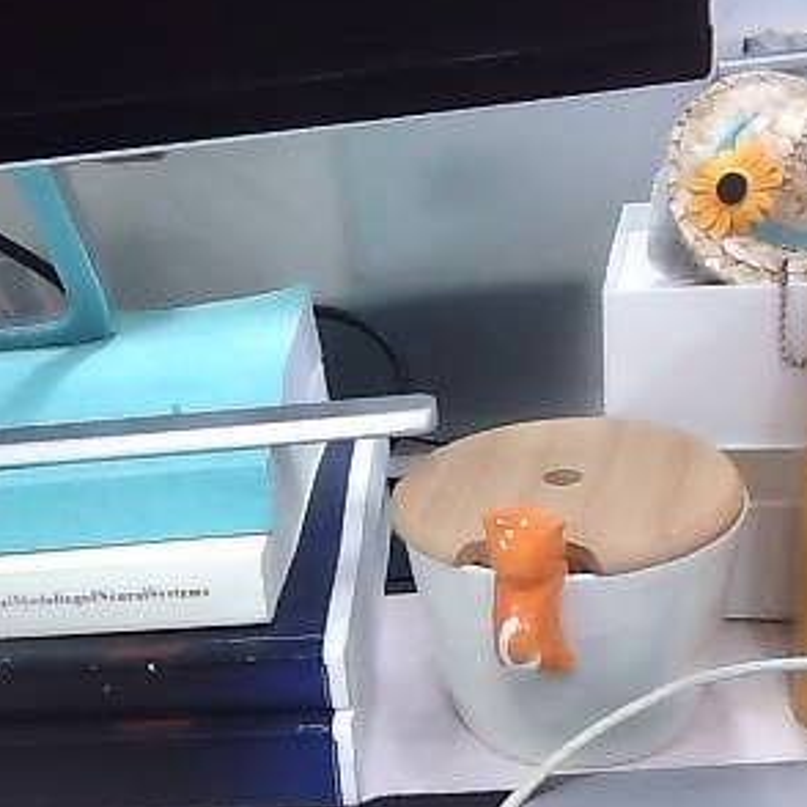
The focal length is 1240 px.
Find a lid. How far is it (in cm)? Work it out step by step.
Position in the image: (643, 492)
Opposite edges: (400, 481), (743, 505)
Span in the image = √((743 - 400)² + (505 - 481)²) = 344 px
Actual span ≈ 10.3 cm
Depth = focal length · actual span / span in the image = 1240 · 10.3 / 344 = 37.1 cm
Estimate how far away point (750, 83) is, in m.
0.410
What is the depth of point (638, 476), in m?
0.381
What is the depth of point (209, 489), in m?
0.387
